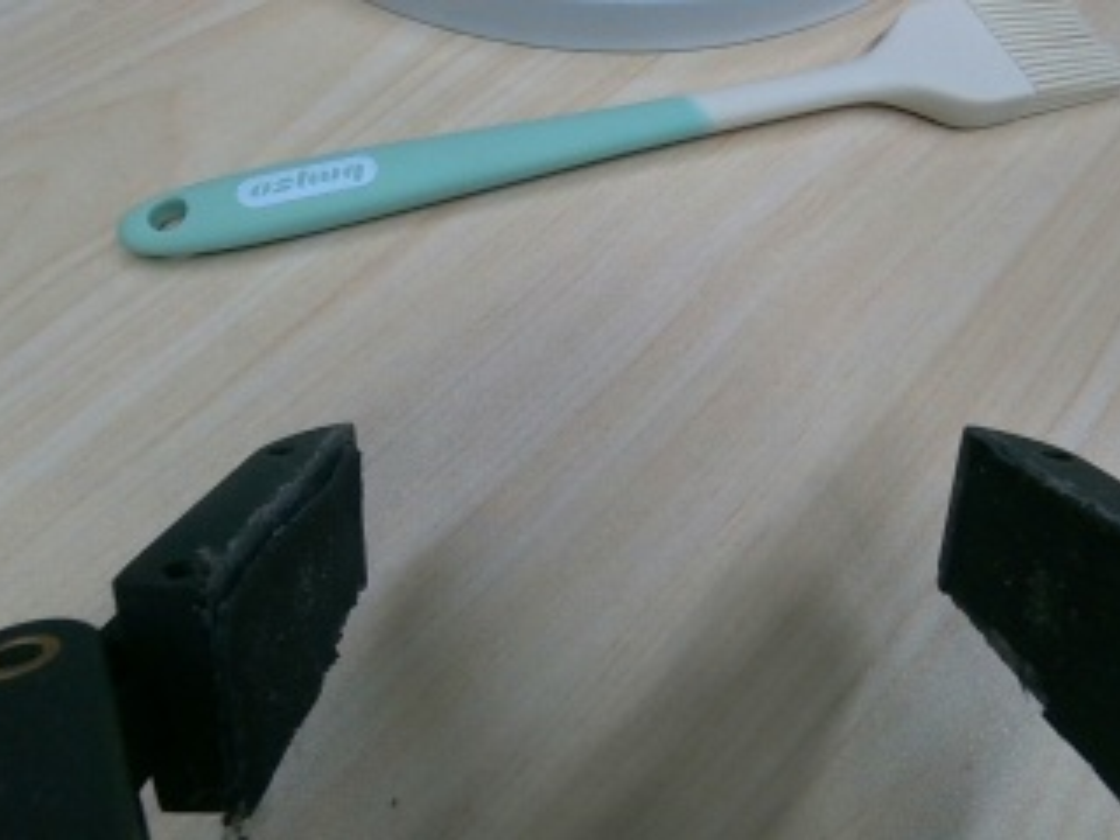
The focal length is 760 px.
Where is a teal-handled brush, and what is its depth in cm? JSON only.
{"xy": [978, 61], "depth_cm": 15.4}
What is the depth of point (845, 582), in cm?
11.6
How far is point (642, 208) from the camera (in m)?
0.144
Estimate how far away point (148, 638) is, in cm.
6.3
